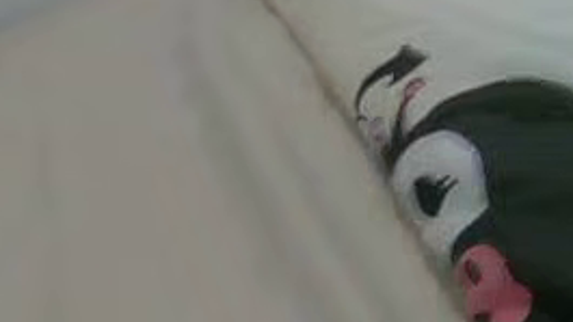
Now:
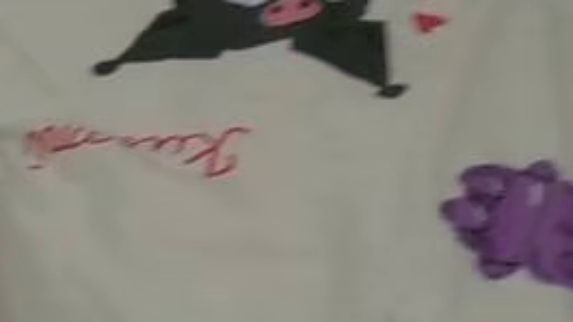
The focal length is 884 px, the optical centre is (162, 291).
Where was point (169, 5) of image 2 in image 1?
out of view
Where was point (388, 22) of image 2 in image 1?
out of view
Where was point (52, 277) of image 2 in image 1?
[388, 5]
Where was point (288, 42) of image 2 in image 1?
out of view
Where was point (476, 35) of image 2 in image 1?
out of view
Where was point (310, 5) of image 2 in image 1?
out of view
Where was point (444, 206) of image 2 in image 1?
out of view
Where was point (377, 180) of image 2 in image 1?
out of view
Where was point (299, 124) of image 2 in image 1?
out of view
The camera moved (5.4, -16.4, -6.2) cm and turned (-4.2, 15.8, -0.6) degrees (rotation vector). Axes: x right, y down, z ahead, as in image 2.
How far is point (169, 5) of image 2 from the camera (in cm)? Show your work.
In image 1: out of view, so can't triangulate
Estimated depth ≈ 66.0 cm
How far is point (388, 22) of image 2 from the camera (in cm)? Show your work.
In image 1: out of view, so can't triangulate
Estimated depth ≈ 59.8 cm
